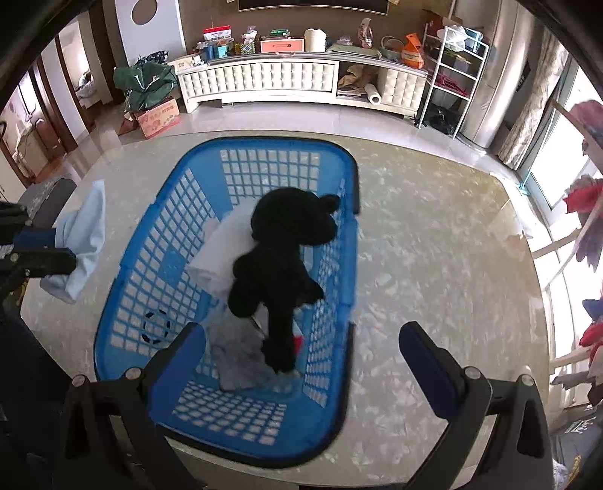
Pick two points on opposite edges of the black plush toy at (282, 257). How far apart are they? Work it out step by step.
Physical span: about 13.9 cm
Edge pixels: (263, 354), (297, 189)
Apparent span = sqrt((297 - 263)^2 + (354 - 189)^2) = 168 px
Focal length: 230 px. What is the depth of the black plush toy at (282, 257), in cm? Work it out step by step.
Distance from the camera = focal length * physical span / apparent span = 230 * 13.9 / 168 = 19.0 cm
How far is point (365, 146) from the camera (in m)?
0.442
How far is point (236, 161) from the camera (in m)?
0.236
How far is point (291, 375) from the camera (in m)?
0.229
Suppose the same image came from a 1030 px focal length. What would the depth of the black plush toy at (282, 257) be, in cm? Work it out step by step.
Distance from the camera = focal length * physical span / apparent span = 1030 * 13.9 / 168 = 85.2 cm
